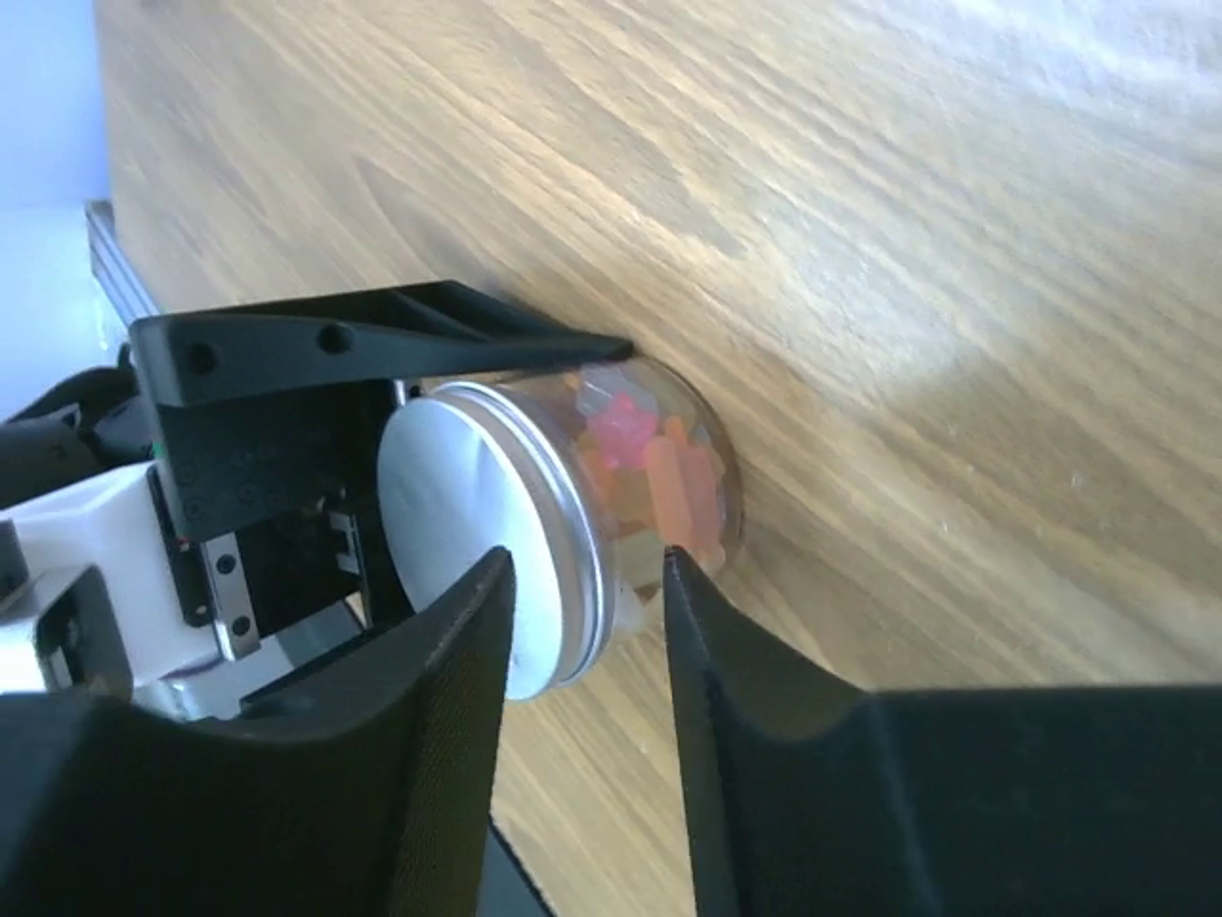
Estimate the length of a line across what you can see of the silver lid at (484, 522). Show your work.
Physical size: about 7.5 cm
Edge pixels: (433, 393), (549, 684)
Size in pixels = sqrt((549 - 433)^2 + (684 - 393)^2) = 313 px
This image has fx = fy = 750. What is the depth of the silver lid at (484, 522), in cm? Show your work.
Depth = focal length * physical size / size in pixels = 750 * 7.5 / 313 = 18.0 cm
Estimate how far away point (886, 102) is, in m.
0.154
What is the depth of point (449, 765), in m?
0.095
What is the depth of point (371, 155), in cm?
29.8
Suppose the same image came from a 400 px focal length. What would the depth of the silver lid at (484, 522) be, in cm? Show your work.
Depth = focal length * physical size / size in pixels = 400 * 7.5 / 313 = 9.6 cm
